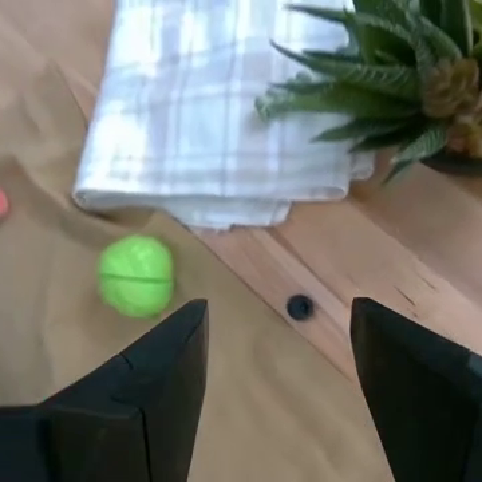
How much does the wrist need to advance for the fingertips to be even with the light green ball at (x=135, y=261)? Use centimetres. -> 15.2
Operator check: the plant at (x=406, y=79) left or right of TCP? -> right
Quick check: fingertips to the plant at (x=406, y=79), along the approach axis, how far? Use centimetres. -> 8.4
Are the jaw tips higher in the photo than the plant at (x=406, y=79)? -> no
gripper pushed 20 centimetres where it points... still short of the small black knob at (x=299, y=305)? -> no
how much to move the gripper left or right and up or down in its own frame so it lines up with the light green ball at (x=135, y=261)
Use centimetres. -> left by 7.6 and down by 5.0
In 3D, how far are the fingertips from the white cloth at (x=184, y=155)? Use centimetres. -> 20.2
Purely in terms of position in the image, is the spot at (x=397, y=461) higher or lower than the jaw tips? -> lower
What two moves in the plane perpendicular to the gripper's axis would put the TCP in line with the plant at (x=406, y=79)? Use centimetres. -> right by 5.3 and up by 5.5
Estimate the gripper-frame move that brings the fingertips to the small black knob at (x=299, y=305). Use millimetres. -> right by 22, down by 68 and forward by 128
